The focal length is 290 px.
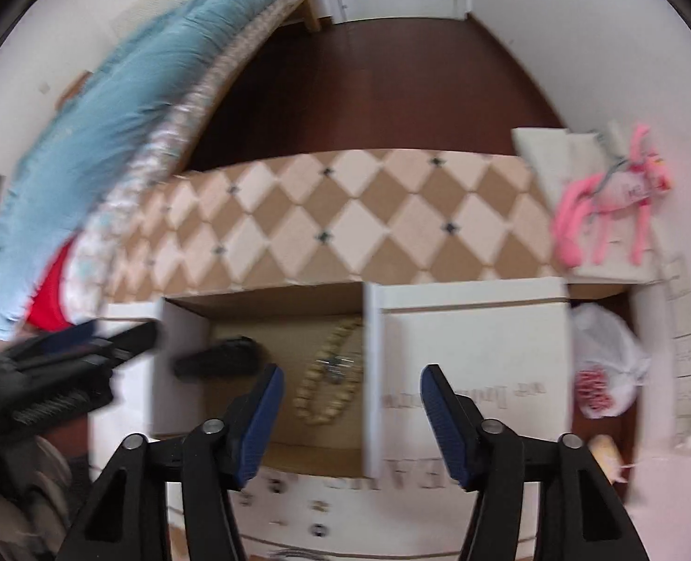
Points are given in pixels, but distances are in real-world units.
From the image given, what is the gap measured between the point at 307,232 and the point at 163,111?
48.7cm

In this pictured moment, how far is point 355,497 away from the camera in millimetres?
188

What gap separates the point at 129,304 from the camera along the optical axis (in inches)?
12.06

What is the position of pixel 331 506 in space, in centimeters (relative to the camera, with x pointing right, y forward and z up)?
(-1.3, 18.9, -19.1)

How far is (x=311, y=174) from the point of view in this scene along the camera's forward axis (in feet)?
1.019

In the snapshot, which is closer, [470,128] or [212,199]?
[212,199]

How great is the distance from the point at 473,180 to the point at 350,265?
0.524 ft

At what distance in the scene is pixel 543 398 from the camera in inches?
7.35

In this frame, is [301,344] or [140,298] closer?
[301,344]

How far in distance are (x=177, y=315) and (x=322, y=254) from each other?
0.146 m

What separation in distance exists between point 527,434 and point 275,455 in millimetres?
204

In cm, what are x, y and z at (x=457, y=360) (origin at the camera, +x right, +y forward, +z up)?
(9.1, 21.5, -6.5)

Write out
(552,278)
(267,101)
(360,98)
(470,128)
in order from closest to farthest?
(552,278), (470,128), (360,98), (267,101)

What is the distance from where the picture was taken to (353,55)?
3.902ft

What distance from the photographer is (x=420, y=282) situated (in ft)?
0.800

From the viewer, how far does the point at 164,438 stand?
175 millimetres

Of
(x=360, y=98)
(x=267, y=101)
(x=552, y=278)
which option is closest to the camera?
(x=552, y=278)

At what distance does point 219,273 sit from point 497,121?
3.602 feet

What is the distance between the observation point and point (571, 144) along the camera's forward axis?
1.676 ft

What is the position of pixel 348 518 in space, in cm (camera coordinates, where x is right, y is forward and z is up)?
(0.2, 18.2, -20.0)

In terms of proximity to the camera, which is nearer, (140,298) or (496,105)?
(140,298)

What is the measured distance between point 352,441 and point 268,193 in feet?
0.885

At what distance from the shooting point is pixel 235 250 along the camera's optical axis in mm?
295
